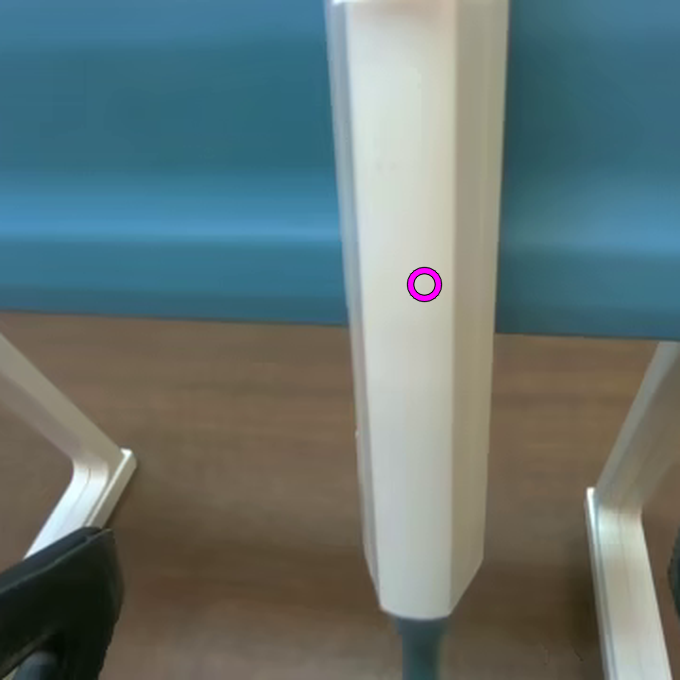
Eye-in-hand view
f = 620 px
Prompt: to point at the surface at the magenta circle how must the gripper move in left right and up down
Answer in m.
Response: right by 0.00m and up by 0.04m

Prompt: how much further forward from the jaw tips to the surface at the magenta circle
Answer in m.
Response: 0.03m

